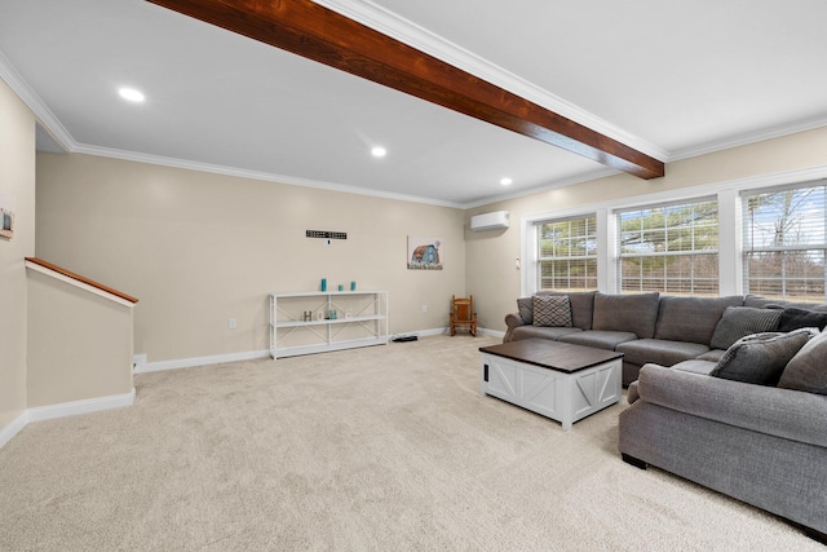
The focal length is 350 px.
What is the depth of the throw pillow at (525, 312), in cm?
488.3
